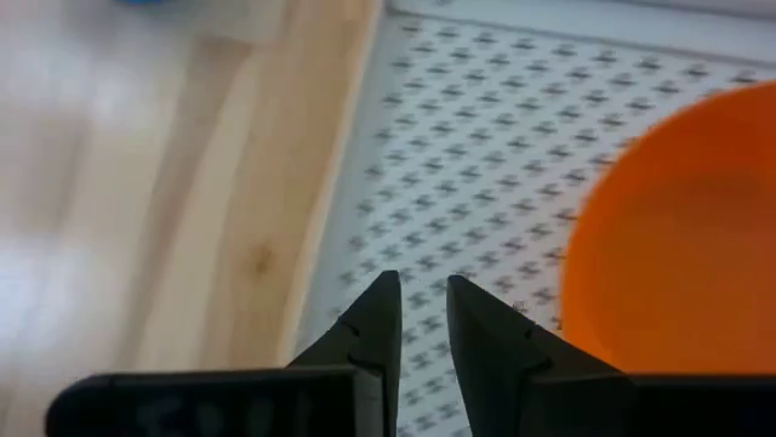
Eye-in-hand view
Tell me how far into the scene the orange bowl located at [679, 243] sits, measured from the camera. Report lengths in centimetres. Round it. Just the number.
15
Quick one: lateral offset from the jaws to the orange bowl located at [679, 243], in centimetres? Round it.
10 right
